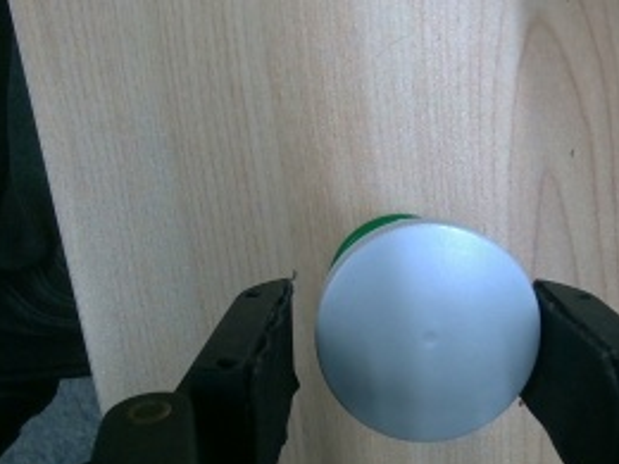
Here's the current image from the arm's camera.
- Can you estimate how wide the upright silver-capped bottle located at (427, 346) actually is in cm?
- The physical width of the upright silver-capped bottle located at (427, 346) comes out to 3.7 cm.
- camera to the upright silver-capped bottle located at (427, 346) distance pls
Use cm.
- Relative to the camera, the upright silver-capped bottle located at (427, 346) sits at a depth of 8.4 cm.
